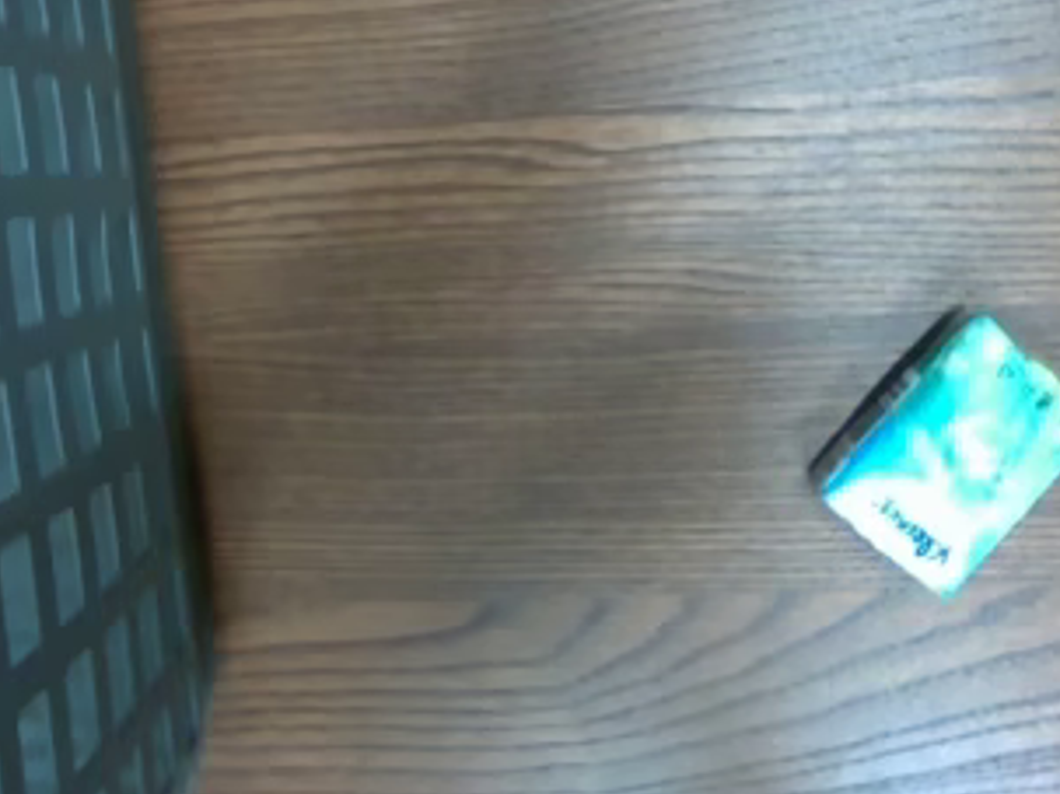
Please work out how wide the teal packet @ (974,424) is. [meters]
about 0.07 meters
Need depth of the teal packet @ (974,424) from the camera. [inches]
about 13 inches
